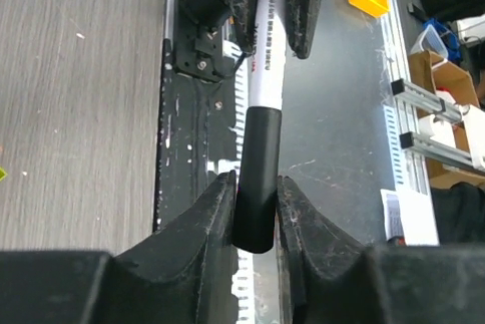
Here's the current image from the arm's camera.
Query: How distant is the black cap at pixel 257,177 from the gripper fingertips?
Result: Something like 2.3 cm.
